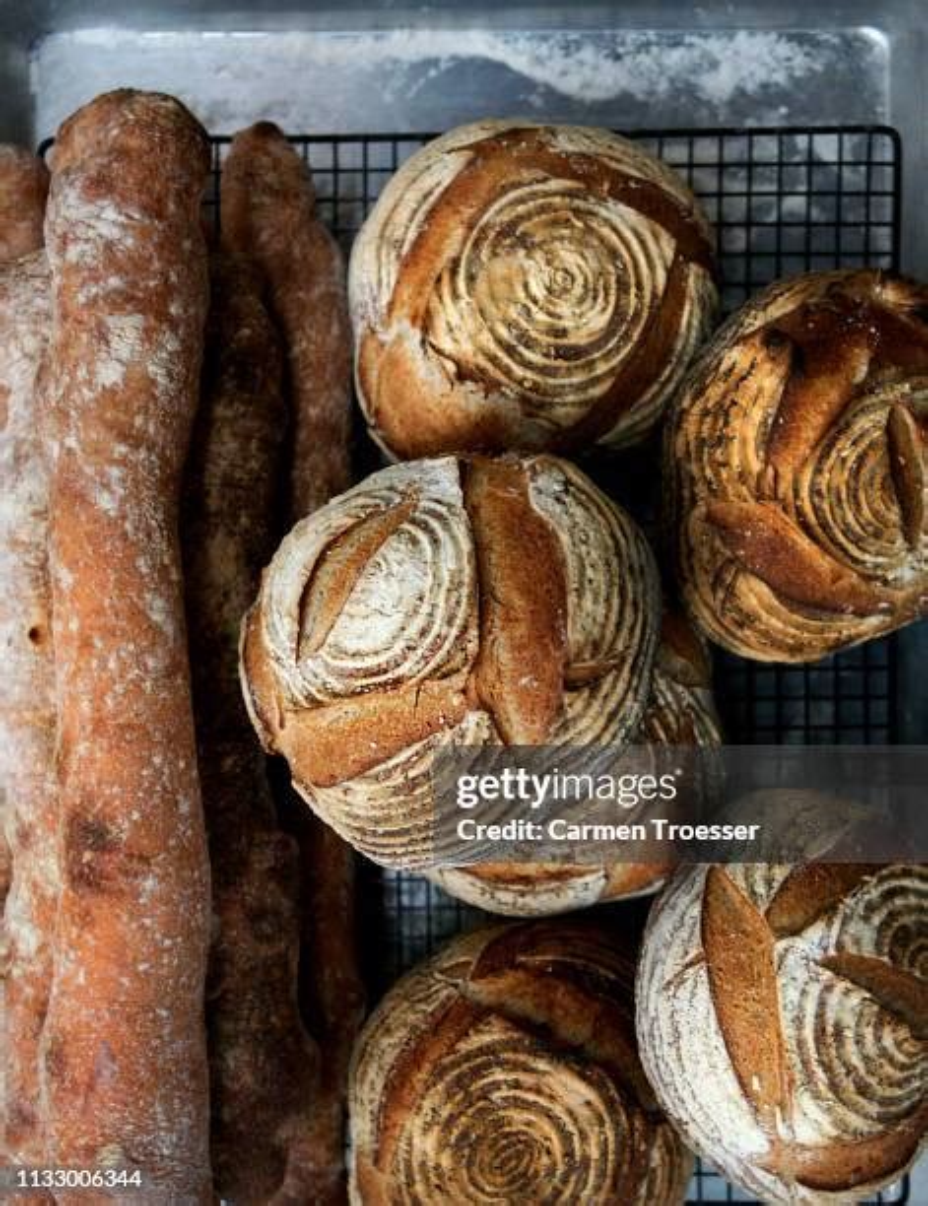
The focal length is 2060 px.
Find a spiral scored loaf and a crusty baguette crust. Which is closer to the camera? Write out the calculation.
Spiral scored loaf: pixel (444, 633), depth ≈ 82.9 cm
Crusty baguette crust: pixel (123, 643), depth ≈ 91.3 cm
Comparison: 82.9 < 91.3
Answer: spiral scored loaf
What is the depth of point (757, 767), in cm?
91.2
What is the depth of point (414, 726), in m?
0.84
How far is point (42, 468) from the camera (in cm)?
95.5
